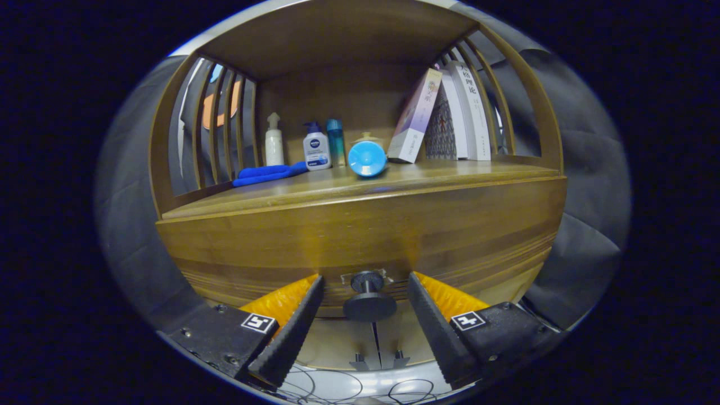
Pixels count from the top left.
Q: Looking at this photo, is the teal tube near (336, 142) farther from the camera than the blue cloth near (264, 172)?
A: yes
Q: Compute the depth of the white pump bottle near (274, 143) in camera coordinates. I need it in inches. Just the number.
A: 15.8
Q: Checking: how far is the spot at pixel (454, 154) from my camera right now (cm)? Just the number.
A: 32.1
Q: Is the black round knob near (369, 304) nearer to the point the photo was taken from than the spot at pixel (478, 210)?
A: yes
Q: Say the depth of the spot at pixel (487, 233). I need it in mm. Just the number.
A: 132
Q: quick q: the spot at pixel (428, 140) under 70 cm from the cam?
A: yes
